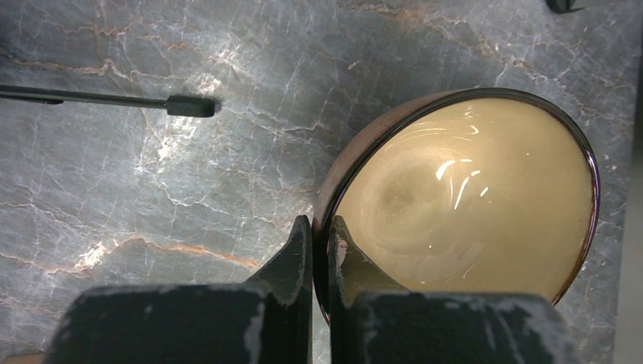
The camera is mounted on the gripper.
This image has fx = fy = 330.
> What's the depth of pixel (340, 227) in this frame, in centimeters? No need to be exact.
The camera is 12 cm from pixel (340, 227).
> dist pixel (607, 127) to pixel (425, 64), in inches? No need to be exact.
Around 5 in, point to point.
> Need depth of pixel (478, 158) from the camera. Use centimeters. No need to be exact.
Looks like 17 cm.
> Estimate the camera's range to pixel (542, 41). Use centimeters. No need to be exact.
18 cm, roughly.
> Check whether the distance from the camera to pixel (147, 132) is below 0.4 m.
Yes
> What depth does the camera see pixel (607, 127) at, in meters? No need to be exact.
Its depth is about 0.20 m.
